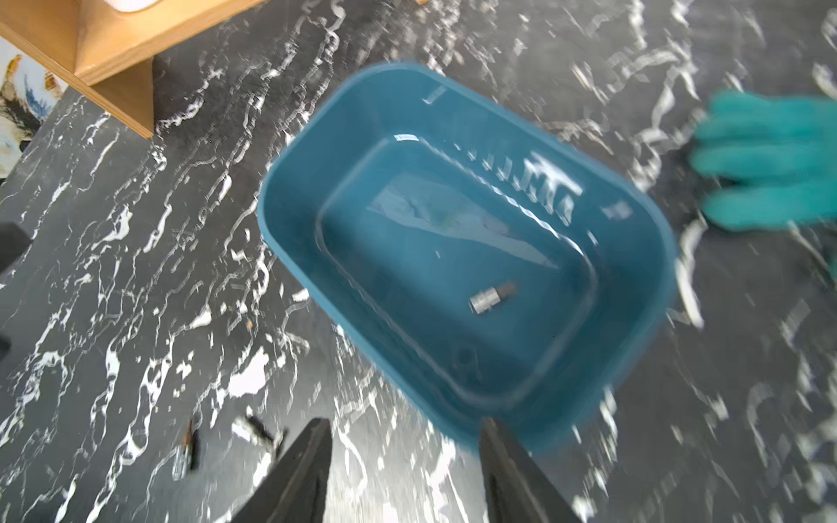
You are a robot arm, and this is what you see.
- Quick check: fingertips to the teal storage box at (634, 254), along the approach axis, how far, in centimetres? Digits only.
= 9.5
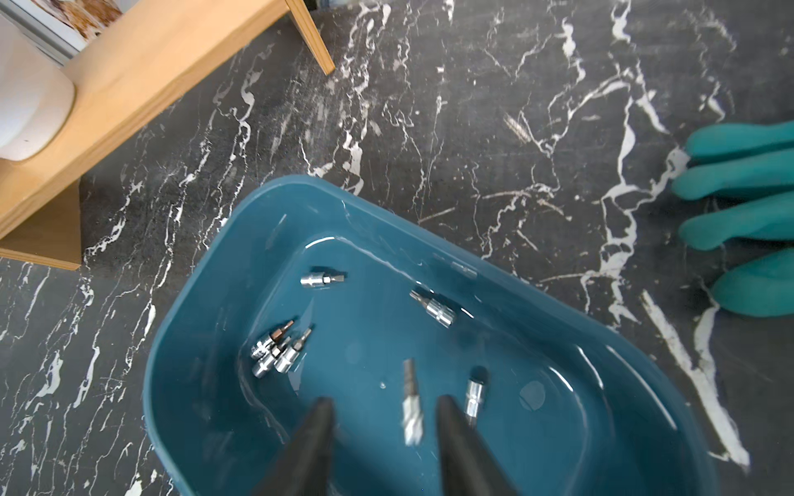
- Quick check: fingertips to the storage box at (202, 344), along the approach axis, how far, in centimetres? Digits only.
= 8.0
